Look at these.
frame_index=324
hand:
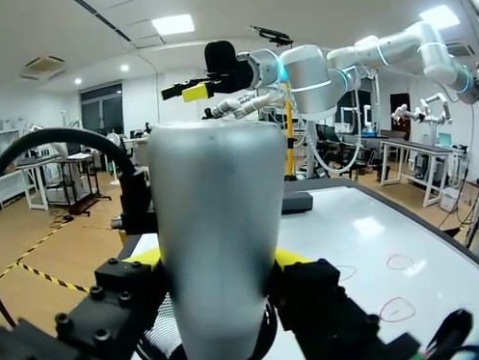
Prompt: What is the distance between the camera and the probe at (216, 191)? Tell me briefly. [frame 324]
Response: Its depth is about 6 centimetres.

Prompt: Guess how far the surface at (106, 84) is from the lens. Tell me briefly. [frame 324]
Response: It's roughly 434 centimetres from the lens.

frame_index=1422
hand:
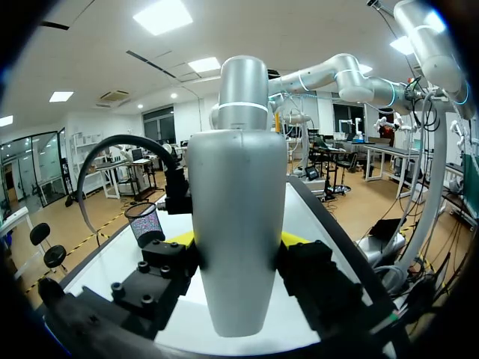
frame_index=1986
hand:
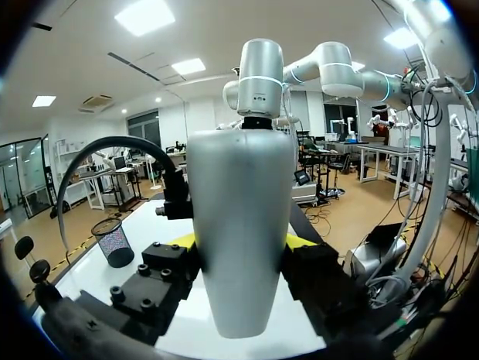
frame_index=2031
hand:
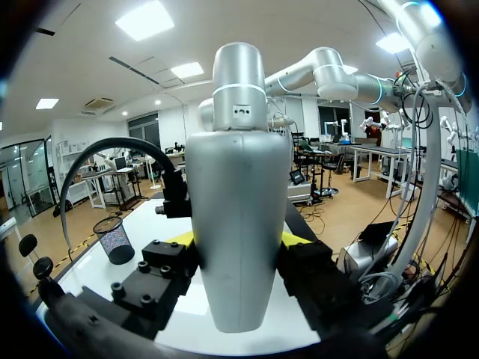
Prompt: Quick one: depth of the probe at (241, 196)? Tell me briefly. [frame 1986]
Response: 7 centimetres or so.

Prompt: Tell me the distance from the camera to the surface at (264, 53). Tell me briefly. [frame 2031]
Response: Maybe 234 centimetres.

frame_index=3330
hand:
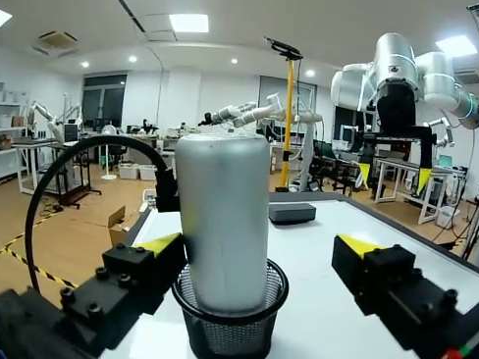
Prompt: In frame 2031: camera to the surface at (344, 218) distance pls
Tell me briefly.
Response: The surface at (344, 218) sits about 159 centimetres away.

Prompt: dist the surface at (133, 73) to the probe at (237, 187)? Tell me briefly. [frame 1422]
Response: 372 centimetres

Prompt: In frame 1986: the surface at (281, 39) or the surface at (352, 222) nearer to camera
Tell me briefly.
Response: Should be the surface at (352, 222).

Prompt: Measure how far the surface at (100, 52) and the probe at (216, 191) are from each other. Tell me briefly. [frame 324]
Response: Roughly 432 centimetres in a straight line.

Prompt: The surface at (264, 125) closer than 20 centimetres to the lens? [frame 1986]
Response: no

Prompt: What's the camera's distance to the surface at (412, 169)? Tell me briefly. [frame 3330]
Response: It's 218 centimetres away.

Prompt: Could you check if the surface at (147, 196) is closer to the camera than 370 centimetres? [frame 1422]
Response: yes

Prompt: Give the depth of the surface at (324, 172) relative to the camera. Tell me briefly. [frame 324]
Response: 217 centimetres, roughly.

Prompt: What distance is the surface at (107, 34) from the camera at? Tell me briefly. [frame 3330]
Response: The camera is 243 centimetres from the surface at (107, 34).

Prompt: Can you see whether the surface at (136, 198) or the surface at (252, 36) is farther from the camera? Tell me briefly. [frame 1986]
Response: The surface at (136, 198), by depth.

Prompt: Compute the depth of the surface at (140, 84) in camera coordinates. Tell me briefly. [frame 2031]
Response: That's 273 centimetres.

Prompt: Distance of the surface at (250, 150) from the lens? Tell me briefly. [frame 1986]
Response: Its depth is about 7 centimetres.

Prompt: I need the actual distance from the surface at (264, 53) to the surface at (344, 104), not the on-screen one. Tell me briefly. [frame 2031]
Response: About 433 centimetres apart.

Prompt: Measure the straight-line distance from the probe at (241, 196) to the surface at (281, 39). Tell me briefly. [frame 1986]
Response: Just about 303 centimetres.

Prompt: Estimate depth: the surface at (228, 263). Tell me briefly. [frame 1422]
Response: 8 centimetres from the camera.

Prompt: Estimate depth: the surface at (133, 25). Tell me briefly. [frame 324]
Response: The surface at (133, 25) sits about 208 centimetres away.

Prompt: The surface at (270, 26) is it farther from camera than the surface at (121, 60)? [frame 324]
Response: no

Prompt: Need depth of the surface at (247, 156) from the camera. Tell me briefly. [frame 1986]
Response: That's 7 centimetres.

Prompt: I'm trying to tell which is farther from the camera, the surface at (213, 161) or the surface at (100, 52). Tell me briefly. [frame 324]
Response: The surface at (100, 52).

